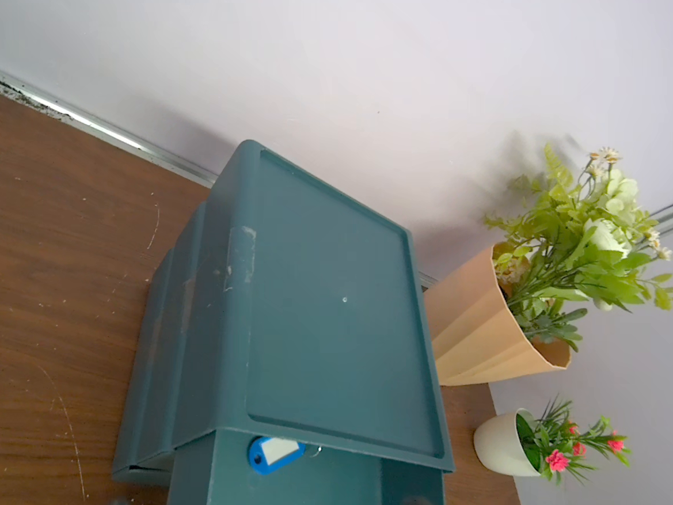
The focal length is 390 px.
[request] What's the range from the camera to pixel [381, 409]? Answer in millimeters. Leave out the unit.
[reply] 265
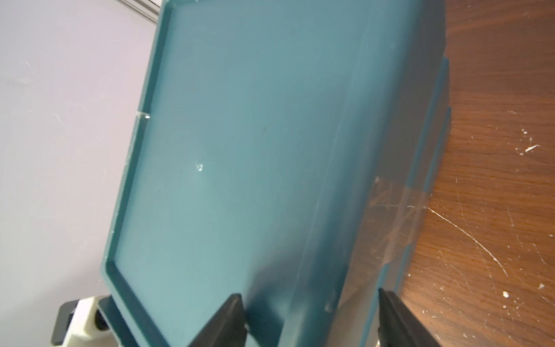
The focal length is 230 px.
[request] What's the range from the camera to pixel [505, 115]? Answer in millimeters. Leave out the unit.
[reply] 214
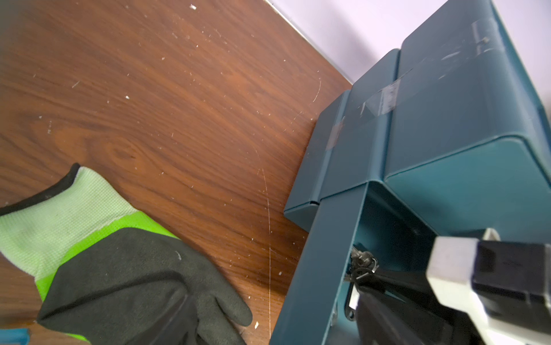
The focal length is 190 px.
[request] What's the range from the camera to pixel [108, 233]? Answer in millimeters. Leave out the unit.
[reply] 169
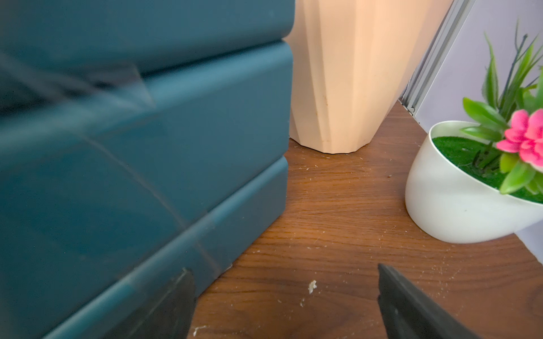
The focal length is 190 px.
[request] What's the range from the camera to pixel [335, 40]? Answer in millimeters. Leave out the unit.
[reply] 164
